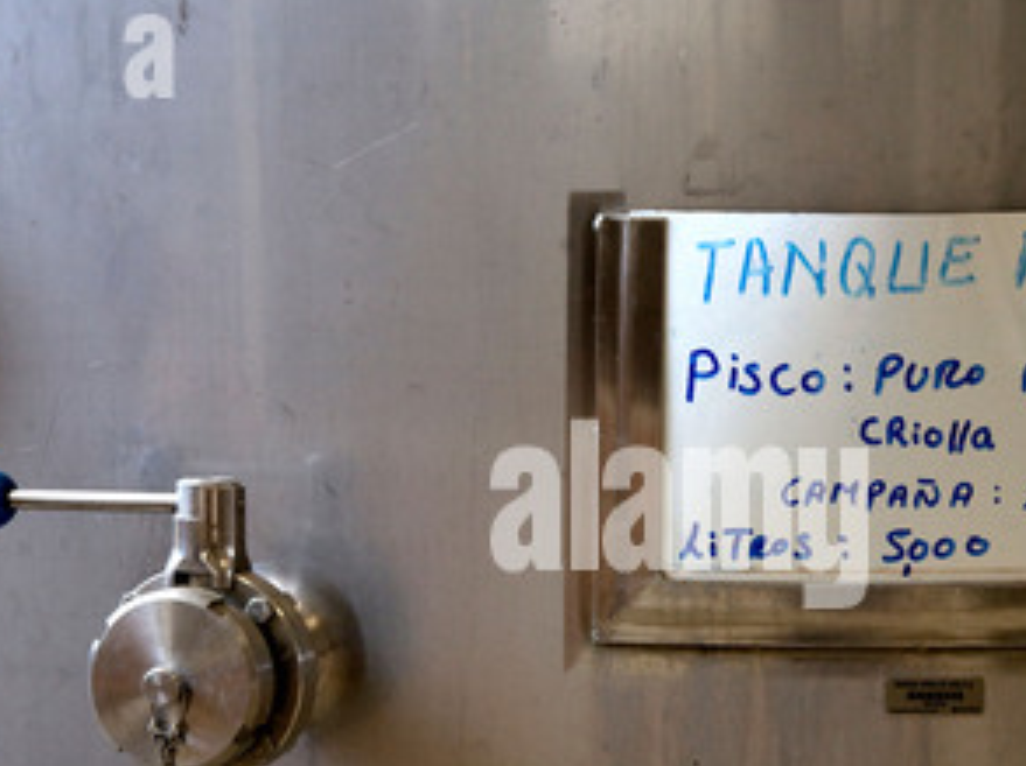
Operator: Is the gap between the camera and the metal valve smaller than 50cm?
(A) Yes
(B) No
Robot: B
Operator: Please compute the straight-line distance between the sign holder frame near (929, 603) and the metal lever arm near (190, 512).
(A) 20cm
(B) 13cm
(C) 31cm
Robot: C
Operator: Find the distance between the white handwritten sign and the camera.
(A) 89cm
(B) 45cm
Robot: A
